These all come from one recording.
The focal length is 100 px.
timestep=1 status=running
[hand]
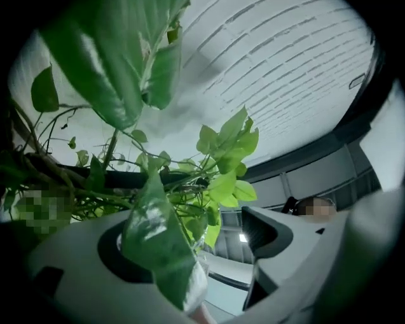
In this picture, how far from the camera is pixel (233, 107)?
Depth: 0.47 m.
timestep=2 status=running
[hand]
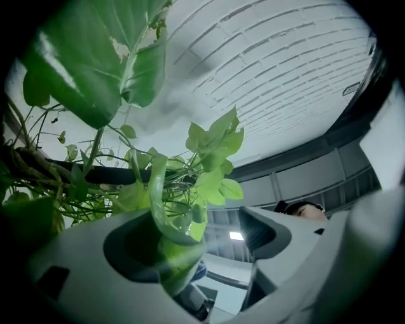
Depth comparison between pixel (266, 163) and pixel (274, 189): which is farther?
Farther: pixel (266, 163)
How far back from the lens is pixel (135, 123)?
Approximately 0.44 m.
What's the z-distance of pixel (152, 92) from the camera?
Roughly 0.12 m from the viewpoint.
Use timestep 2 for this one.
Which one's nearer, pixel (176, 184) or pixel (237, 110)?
That's pixel (176, 184).
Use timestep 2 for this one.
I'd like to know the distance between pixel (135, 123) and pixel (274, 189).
Close to 2.20 m.
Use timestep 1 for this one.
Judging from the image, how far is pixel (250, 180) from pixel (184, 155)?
2.07 m or so.
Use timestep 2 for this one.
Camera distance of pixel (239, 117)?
Looks like 0.57 m.
